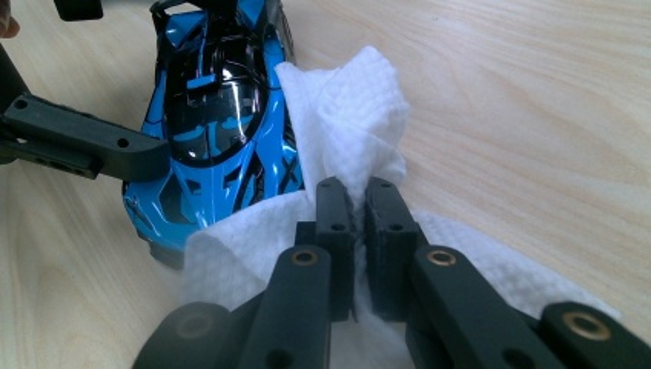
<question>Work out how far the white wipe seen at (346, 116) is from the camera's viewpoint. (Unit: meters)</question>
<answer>0.088 meters.</answer>
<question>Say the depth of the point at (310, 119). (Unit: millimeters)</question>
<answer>97 millimeters.</answer>
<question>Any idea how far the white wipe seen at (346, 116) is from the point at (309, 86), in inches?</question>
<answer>0.8 inches.</answer>
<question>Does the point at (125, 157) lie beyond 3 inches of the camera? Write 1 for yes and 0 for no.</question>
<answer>1</answer>
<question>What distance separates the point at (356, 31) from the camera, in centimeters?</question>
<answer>17.9 centimeters.</answer>
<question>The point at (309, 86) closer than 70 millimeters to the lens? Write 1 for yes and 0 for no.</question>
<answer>0</answer>
